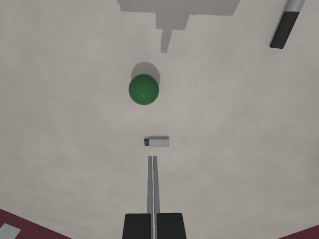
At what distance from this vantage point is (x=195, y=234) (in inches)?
17.70

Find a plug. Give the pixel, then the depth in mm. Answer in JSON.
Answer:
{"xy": [156, 142], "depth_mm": 287}

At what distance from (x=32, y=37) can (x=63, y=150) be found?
8.16 inches

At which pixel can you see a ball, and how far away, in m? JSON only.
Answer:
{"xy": [143, 89], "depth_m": 0.206}

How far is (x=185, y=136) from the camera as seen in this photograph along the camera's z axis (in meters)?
0.29

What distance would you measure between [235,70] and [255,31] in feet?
0.15

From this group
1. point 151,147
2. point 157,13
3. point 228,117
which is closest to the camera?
point 157,13

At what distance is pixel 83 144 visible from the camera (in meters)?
0.31

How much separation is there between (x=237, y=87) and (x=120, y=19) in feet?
0.60

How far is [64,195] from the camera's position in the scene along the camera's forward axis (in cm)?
40.2

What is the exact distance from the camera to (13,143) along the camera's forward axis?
0.32m

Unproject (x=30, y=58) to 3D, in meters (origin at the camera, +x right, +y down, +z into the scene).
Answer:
(-0.193, -0.092, 0.235)

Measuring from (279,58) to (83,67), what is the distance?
0.880 ft

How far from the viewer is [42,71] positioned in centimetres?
24.4

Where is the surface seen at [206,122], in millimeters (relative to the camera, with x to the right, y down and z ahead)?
(78, 5, 271)

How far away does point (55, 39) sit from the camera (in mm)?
221

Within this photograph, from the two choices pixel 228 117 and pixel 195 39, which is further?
pixel 228 117

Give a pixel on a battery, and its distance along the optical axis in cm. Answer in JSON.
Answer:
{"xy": [288, 20], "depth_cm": 18.8}

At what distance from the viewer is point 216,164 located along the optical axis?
31.6cm

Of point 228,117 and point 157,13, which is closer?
point 157,13
